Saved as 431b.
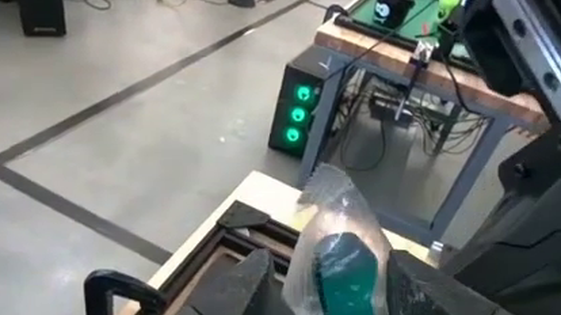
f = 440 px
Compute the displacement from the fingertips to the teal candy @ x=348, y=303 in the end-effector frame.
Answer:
It needs 3mm right, 3mm down and 8mm back.
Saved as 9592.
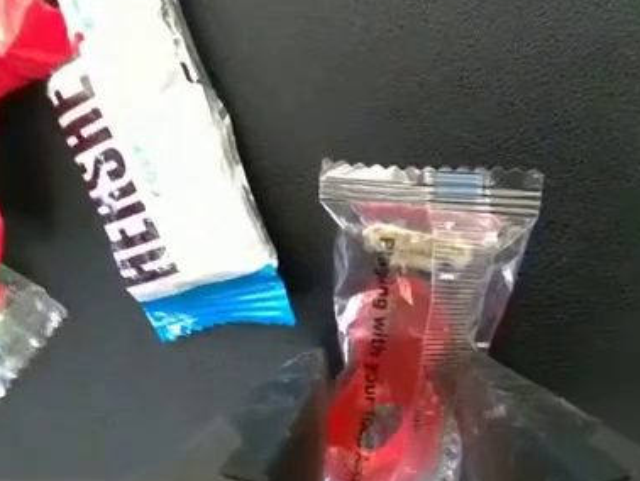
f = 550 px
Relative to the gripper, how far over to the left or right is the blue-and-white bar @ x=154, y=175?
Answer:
Probably 41mm left.
